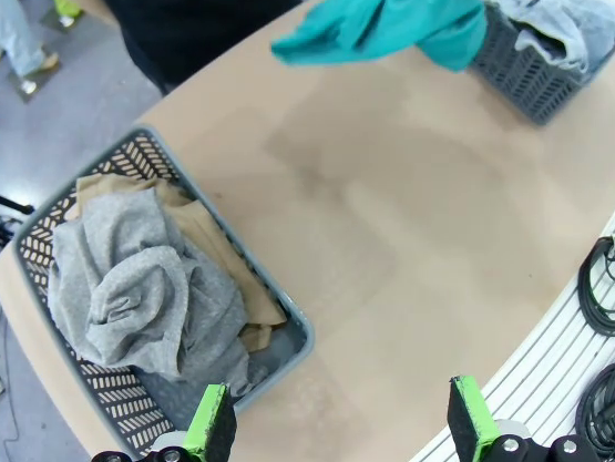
which one is more distant the spot at <238, 276> or the spot at <553, 388>
Answer in a sentence.
It's the spot at <553, 388>.
How far off is the spot at <12, 6> from whoever took this picture? Round it. Tell me briefly.
123 centimetres from the camera.
Let me know the depth of the spot at <327, 53>. Round it. Tell me briefly.
Depth: 30 centimetres.
For this image, determine the depth of the spot at <602, 259>. Round it. Tell me briefly.
60 centimetres.
Camera distance of the spot at <12, 332>? Round it. Tell me briefly.
Around 134 centimetres.
